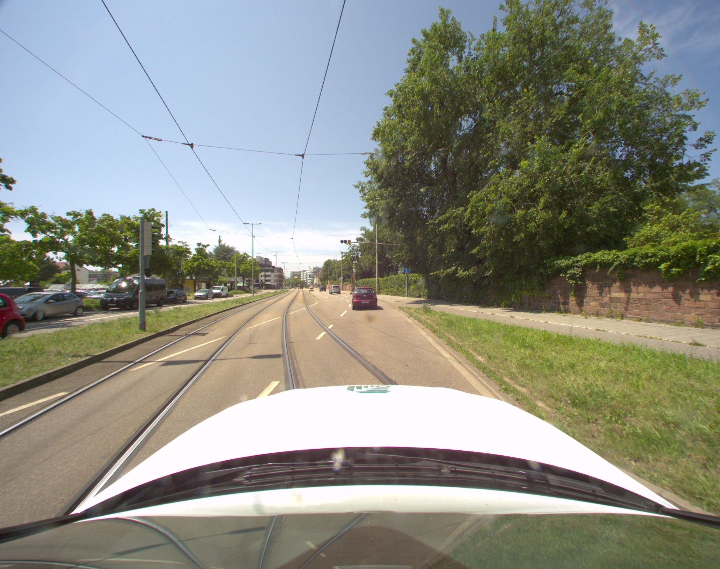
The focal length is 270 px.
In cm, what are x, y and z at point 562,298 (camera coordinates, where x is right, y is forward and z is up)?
(869, 1186, -69)

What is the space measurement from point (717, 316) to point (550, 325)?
152 inches

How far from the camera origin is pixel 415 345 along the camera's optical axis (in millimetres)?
7023

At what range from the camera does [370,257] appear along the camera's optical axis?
164 feet

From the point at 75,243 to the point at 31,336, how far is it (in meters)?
15.4

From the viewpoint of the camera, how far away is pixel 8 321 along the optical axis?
314 inches

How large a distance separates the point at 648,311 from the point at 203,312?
1967cm

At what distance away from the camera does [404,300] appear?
79.7 feet

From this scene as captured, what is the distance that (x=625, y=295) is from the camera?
953 cm

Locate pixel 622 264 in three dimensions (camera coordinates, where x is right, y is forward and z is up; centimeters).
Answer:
(901, 944, 63)

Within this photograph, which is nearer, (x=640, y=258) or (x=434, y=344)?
(x=434, y=344)

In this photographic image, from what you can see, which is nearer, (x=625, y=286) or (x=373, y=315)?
(x=625, y=286)

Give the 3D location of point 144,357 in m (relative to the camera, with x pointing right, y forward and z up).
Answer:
(-5.15, 6.29, -1.72)

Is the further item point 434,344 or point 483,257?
point 483,257

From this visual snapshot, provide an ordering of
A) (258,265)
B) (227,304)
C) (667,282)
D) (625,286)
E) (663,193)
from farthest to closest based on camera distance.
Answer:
1. (258,265)
2. (227,304)
3. (663,193)
4. (625,286)
5. (667,282)

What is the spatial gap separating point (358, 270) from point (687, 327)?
47.3 m

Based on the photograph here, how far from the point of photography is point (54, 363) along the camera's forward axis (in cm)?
517

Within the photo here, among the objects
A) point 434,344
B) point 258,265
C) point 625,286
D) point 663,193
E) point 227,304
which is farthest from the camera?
point 258,265

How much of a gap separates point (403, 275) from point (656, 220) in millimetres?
39376

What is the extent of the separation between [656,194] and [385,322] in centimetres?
1335

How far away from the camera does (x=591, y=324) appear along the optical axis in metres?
8.86

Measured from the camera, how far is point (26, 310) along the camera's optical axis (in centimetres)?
859

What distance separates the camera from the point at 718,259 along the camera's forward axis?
23.6 ft
